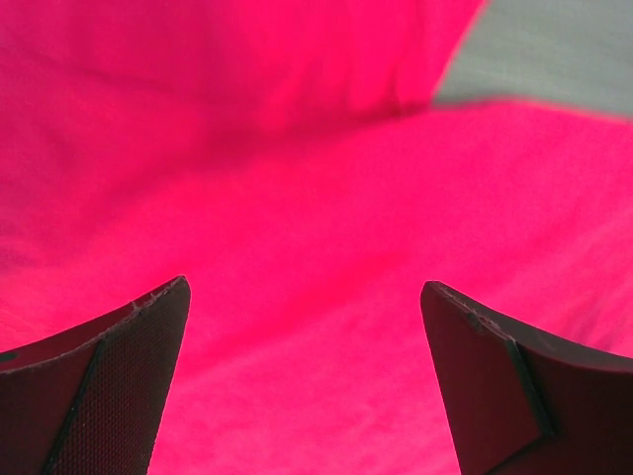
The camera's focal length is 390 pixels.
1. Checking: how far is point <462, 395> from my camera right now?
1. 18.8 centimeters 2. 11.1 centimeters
2
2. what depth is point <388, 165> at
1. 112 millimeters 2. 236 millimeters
2
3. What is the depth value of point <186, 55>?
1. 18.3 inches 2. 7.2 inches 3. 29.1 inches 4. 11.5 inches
2
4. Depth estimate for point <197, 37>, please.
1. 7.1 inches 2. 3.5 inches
1
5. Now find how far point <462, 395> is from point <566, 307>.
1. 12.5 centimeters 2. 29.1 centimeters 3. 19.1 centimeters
2
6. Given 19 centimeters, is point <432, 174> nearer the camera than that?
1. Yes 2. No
2
